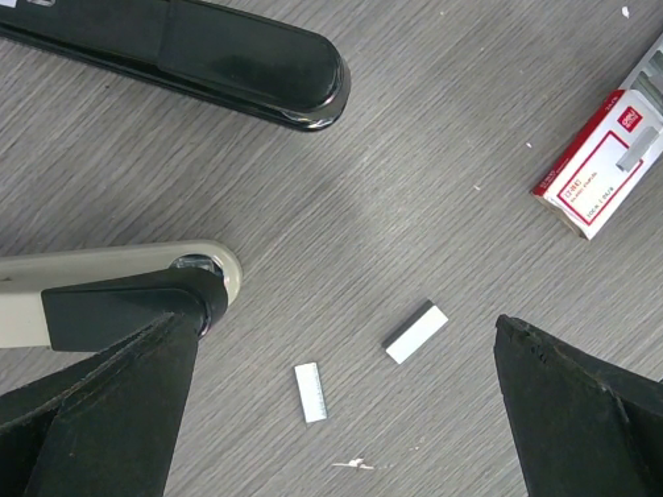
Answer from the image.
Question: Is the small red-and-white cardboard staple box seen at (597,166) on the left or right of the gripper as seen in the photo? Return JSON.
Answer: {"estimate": "right"}

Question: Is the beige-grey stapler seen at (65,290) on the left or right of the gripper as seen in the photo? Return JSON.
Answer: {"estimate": "left"}

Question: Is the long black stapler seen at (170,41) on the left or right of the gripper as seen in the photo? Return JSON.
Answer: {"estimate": "left"}

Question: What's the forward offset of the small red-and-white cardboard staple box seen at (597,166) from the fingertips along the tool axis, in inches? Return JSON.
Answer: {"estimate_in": 4.8}

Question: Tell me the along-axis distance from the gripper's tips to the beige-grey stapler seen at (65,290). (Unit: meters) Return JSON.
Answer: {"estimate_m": 0.036}

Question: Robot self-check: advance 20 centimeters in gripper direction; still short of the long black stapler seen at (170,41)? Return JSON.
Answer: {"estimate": false}

